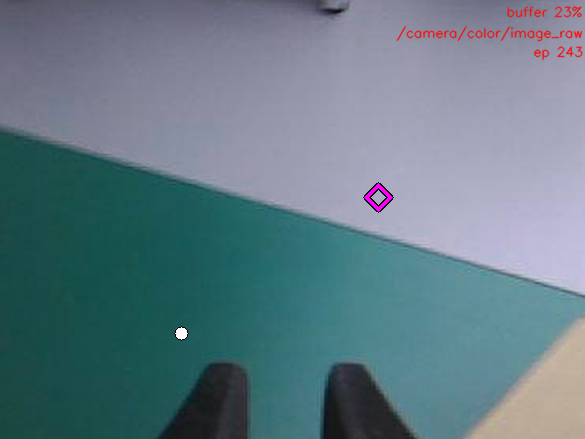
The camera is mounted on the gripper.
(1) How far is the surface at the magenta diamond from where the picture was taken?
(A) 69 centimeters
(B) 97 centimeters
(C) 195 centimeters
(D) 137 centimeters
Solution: D
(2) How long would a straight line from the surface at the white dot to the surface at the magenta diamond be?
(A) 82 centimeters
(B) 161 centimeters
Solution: A
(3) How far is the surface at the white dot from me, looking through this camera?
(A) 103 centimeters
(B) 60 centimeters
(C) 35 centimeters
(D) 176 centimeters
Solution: B
